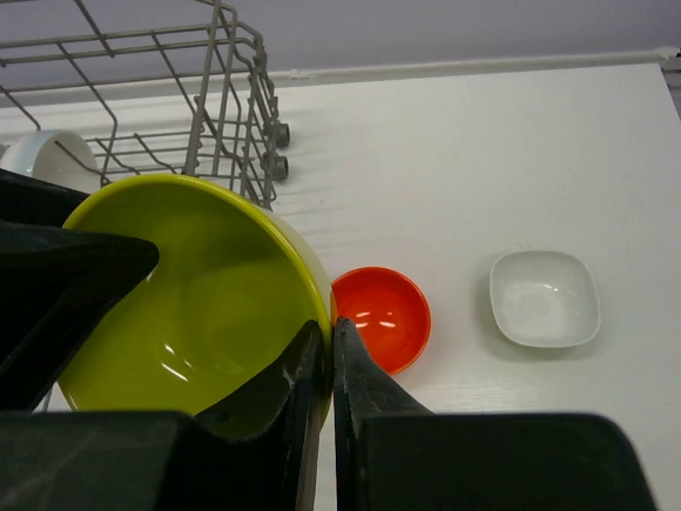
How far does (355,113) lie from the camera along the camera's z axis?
24.59 inches

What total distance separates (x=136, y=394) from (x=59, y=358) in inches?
1.92

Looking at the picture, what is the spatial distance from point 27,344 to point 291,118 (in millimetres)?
543

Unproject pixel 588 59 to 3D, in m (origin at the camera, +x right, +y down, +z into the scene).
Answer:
(0.338, -0.267, 0.629)

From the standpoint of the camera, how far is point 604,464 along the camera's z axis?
3.0 centimetres

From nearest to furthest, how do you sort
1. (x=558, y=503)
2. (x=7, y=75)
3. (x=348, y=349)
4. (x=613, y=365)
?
(x=558, y=503) → (x=348, y=349) → (x=613, y=365) → (x=7, y=75)

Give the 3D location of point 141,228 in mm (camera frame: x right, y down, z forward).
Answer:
(-77, -10, 180)

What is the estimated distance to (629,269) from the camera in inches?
19.51

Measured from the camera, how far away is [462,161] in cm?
57.6

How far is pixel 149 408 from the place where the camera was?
188mm

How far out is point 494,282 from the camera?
469 mm

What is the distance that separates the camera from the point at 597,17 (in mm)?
593

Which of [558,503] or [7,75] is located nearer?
[558,503]

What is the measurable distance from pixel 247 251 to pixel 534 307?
15.01 inches

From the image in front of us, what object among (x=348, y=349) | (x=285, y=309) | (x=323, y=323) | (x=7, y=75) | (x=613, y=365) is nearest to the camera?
(x=348, y=349)

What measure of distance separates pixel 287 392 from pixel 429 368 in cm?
40.9

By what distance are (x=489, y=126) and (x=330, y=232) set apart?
248mm

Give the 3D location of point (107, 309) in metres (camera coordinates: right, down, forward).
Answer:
(-0.080, 0.019, 0.160)

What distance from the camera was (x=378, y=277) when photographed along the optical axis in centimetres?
46.8

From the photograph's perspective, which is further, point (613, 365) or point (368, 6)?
point (368, 6)

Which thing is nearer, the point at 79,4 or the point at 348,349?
the point at 348,349

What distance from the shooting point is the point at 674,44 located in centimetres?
62.5

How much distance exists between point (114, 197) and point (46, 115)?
64.3 cm
